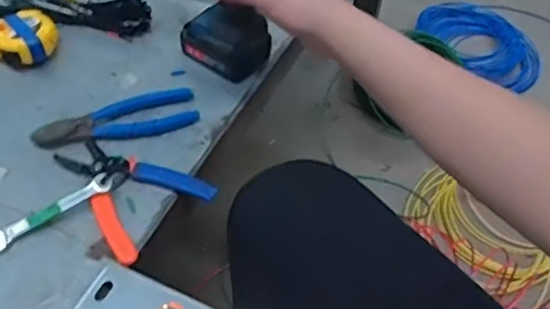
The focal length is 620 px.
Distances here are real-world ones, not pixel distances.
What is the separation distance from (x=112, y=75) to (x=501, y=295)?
72.8 cm

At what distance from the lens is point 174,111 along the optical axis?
26.26 inches

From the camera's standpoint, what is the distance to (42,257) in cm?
57.4

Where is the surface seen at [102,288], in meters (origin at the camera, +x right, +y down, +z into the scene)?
(-0.145, 0.112, 0.538)

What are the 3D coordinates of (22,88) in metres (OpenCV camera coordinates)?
(-0.277, -0.073, 0.691)

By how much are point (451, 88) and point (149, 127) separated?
319mm

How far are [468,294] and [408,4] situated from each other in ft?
3.860

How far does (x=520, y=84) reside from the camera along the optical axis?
1.403m

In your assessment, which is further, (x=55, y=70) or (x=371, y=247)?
(x=55, y=70)

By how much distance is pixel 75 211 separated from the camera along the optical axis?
596 mm

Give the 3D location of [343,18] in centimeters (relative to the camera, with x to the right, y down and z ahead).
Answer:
(6.0, -11.9, 53.4)

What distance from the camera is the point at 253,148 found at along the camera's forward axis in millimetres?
1212

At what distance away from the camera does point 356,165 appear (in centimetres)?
119.9

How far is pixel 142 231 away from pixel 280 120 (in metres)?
0.647

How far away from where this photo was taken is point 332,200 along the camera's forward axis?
1.844 feet

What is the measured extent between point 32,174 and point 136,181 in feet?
0.335

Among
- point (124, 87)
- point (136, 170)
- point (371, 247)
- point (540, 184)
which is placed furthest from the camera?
point (124, 87)

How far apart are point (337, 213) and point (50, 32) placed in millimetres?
402

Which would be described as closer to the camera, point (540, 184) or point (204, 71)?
point (540, 184)

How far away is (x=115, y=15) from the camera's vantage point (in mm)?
759

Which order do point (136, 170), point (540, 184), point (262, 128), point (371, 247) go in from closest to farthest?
point (540, 184), point (371, 247), point (136, 170), point (262, 128)

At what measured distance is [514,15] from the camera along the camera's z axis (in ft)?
4.989
